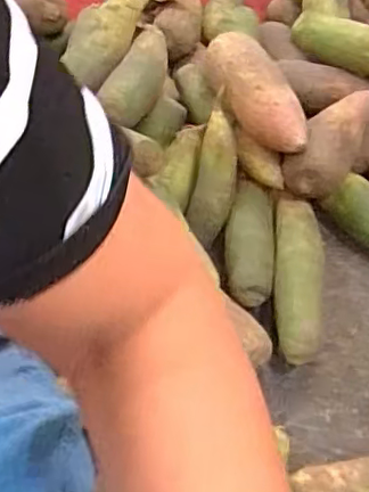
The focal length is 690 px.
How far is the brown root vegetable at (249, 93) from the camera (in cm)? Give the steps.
Edges: (217, 35), (299, 152)
True size ~ 16.6 cm
Apparent size = sqrt((299 - 217)**2 + (152 - 35)**2) = 143 px
Depth = focal length * true size / apparent size = 690 * 16.6 / 143 = 80.1 cm
